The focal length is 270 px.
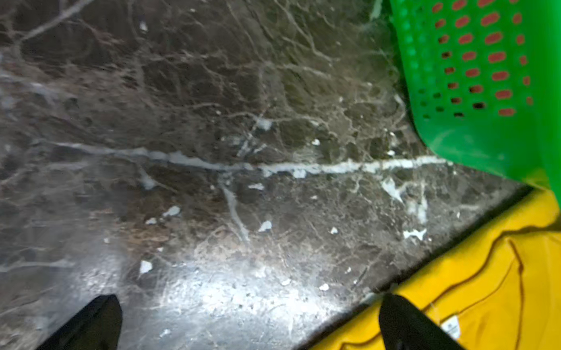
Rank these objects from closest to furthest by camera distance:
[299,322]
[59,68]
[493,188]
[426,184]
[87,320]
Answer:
[87,320]
[59,68]
[299,322]
[426,184]
[493,188]

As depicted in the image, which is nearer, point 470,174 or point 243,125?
point 243,125

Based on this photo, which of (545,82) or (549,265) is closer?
(545,82)

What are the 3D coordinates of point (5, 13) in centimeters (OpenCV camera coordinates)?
(-13.0, -7.1, 10.9)

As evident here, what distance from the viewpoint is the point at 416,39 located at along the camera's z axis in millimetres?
158

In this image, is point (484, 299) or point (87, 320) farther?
point (484, 299)

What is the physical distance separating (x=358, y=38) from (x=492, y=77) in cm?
7.6

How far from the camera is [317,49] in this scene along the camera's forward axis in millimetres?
164

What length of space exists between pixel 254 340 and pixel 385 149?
13.7cm

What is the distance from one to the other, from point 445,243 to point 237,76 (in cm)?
17.9

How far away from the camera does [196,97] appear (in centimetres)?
14.1

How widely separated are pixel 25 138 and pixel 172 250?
87mm

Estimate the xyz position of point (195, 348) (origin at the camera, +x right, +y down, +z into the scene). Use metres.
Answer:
(-0.048, 0.089, 0.152)

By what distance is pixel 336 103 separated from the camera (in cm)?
17.1

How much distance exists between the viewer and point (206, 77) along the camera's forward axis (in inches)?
5.60

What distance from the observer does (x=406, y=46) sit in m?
0.168

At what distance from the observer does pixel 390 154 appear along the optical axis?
0.616ft

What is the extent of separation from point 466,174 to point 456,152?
0.183 ft

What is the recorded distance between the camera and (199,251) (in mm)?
148

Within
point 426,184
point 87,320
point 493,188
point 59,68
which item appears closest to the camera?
point 87,320

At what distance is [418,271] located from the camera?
7.95 inches

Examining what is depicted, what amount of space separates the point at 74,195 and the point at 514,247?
0.947 ft

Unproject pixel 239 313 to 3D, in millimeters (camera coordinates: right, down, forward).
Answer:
(-25, 74, 159)
